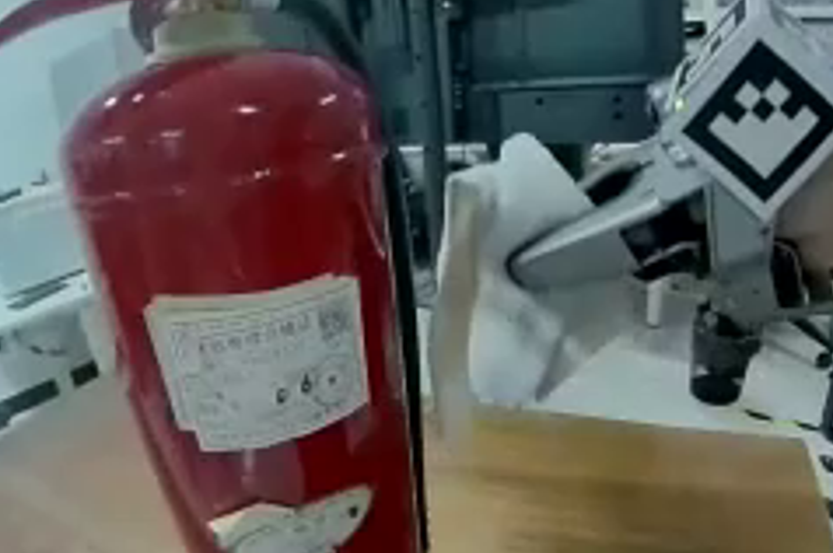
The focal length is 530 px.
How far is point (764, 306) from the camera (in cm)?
24.3
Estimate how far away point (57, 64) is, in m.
1.894
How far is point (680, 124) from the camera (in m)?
0.202
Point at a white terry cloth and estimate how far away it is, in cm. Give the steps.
Location: (502, 348)
Edges: (445, 225), (561, 379)
Size in the image = √((561 − 445)² + (379 − 225)²) = 193 px
True size ≈ 11.6 cm
Depth = focal length × true size ÷ size in the image = 530 × 11.6 ÷ 193 = 31.9 cm
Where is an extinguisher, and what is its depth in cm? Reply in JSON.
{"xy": [236, 180], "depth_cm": 15.5}
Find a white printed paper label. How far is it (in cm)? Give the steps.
Location: (267, 365)
Edges: (167, 379), (361, 354)
Size in the image = √((361 − 167)² + (379 − 354)²) = 196 px
True size ≈ 6.9 cm
Depth = focal length × true size ÷ size in the image = 530 × 6.9 ÷ 196 = 18.7 cm
